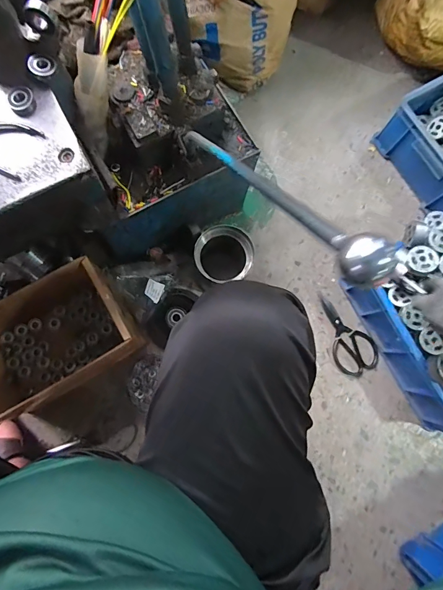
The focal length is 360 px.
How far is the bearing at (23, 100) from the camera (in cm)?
46.5
